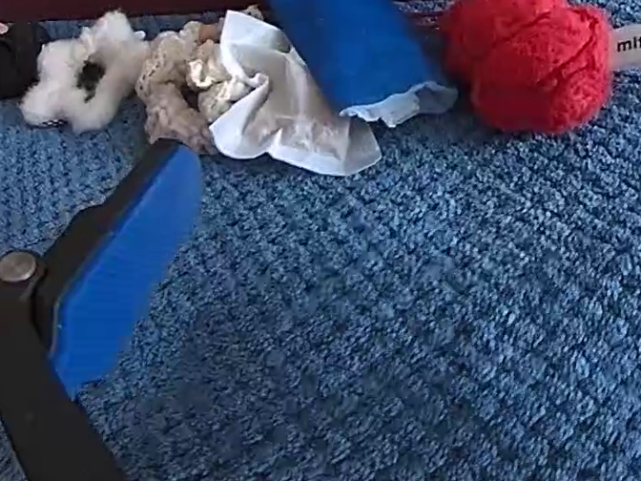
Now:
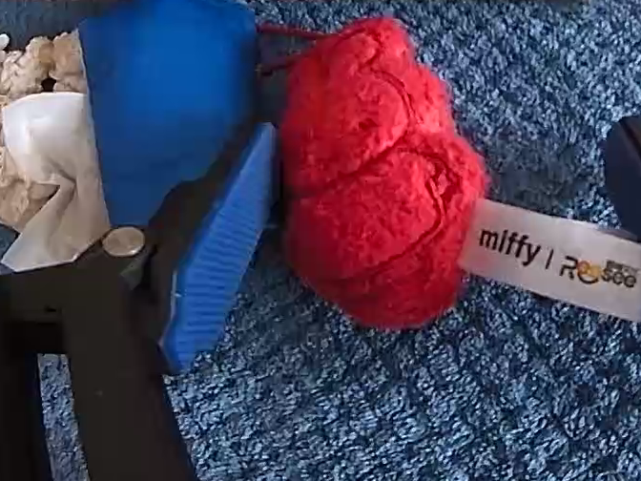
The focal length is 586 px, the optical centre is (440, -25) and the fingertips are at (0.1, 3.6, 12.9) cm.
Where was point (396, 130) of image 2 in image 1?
[549, 5]
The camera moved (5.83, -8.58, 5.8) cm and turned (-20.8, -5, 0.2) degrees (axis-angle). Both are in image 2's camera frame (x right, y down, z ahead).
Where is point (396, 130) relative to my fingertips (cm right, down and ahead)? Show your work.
In image 1: (549, 5)
Lens distortion: small
With the camera's turn undone = (549, 5) rotated by (20.8, 5, -0.2) degrees = (610, -216)
Parallax in y = -216 − 130 = -346 px
Pixels from centre = -216 − (-25) = -191 px
Depth = (focal length × move down − pixels from centre × move ahead) ÷ parallax = (586 × (-8.58) − (-191) × 5.8) ÷ (-346) = (-5027.88 − (-1107.8)) ÷ (-346) = -3920.08 ÷ (-346) = 11.3 cm
Right of the camera = (x − centre x) × depth ÷ focal length = (396 − 440) × 11.3 ÷ 586 = -0.8 cm
Down from the camera = (y − centre y) × depth ÷ focal length = (130 − (-25)) × 11.3 ÷ 586 = 3.0 cm
Offset = (right, down, depth) − fingertips = (-0.8, 3.0, 11.3) − (0.1, 3.6, 12.9) = (-0.9, -0.6, -1.6) cm
Between the fingers? yes
